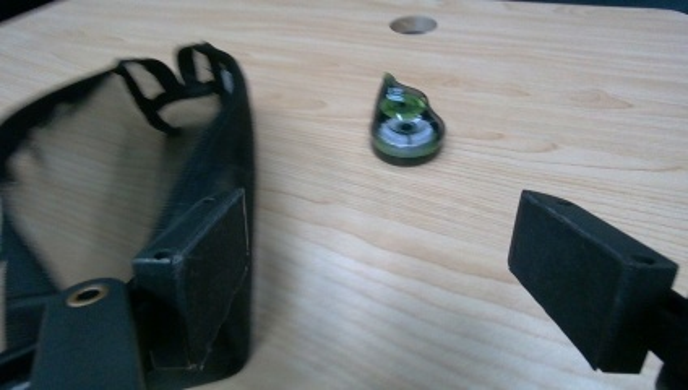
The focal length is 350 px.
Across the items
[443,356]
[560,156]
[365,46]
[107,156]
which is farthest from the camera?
[365,46]

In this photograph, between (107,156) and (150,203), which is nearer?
(150,203)

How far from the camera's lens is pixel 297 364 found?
0.148 m

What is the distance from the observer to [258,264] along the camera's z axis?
7.22 inches

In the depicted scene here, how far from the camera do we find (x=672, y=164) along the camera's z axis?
0.207 m

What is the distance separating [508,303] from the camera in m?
0.159

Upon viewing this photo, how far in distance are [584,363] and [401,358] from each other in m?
0.073

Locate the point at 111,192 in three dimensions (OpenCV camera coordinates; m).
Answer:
(-0.153, -0.001, 0.230)

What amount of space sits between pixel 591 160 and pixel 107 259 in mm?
289

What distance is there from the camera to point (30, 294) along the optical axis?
88 mm

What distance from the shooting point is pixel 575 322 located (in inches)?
2.93

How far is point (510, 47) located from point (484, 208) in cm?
20.3

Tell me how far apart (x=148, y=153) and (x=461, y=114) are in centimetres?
23.0

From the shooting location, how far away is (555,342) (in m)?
0.146

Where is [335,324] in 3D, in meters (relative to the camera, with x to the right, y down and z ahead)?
(-0.004, 0.058, 0.159)

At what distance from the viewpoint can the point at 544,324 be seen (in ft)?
0.496

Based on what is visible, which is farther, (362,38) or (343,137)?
(362,38)
